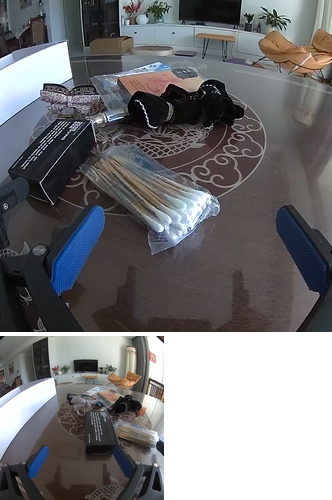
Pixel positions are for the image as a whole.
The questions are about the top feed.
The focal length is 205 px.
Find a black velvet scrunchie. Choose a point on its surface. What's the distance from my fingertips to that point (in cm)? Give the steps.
Where the fingertips would meet: pixel (191, 202), depth: about 12.9 cm
Black velvet scrunchie: pixel (185, 111), depth: about 26.5 cm
Forward = object depth - fingertip depth = 26.5 - 12.9 = 13.6 cm
Right of the fingertips: about -0.6 cm
Down from the fingertips: about -8.3 cm
Straight-line distance = sqrt(forward^2 + right^2 + down^2) = sqrt(13.6^2 + (-0.6)^2 + (-8.3)^2) = 15.9 cm
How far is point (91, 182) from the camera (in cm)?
19.4
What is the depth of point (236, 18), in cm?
242.3
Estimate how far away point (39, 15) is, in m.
2.883
